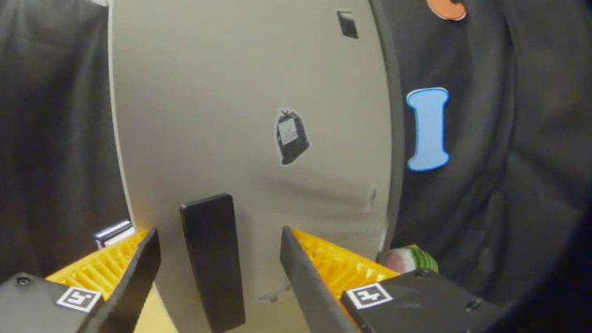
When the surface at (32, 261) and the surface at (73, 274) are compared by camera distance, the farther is the surface at (32, 261).
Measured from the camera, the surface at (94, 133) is 74.8 cm away.
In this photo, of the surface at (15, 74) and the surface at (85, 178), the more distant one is the surface at (85, 178).
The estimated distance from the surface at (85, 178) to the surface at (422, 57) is 125.7 cm.
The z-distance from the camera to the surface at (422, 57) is 72.7 cm.
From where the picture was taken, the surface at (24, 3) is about 30.7 cm away.
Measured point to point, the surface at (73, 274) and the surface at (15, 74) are 84.6 cm apart.
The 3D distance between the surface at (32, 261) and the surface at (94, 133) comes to 60.5 cm.
